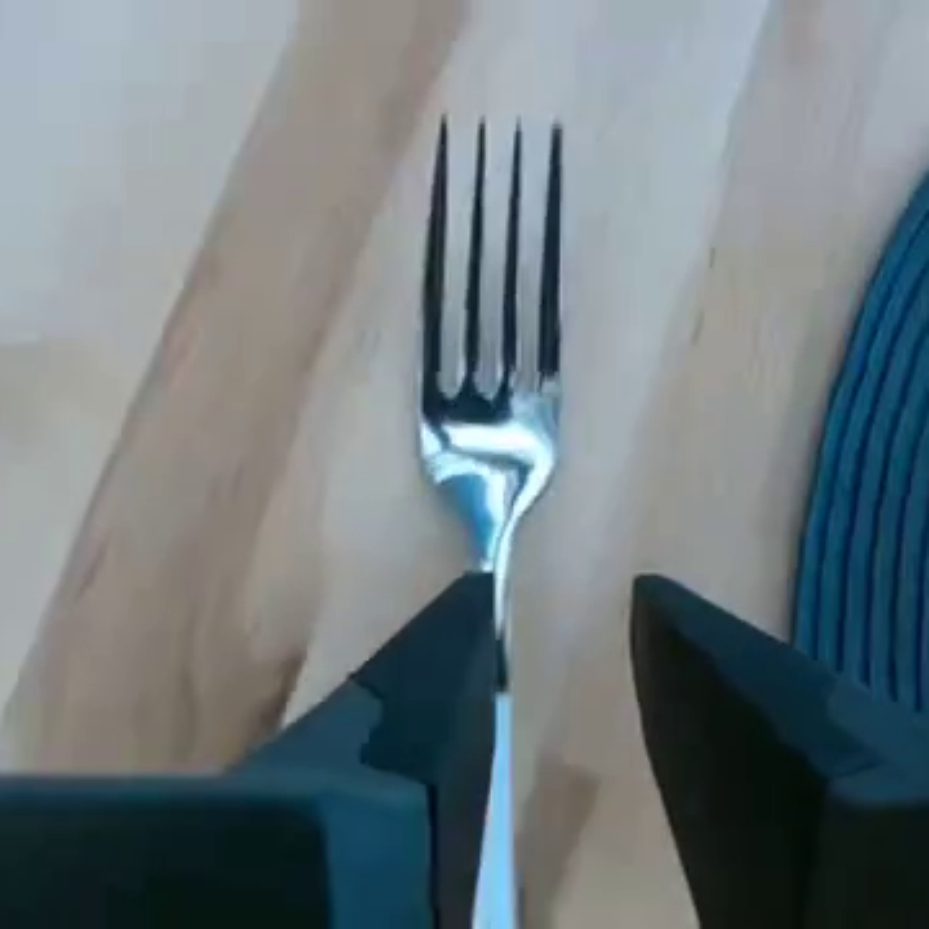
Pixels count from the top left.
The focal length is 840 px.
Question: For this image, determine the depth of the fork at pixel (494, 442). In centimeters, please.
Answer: 15.2cm from the camera.

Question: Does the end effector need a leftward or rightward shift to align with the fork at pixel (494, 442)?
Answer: Hmm, left.

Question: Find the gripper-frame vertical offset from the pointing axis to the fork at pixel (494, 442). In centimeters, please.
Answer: You need 0.8cm up.

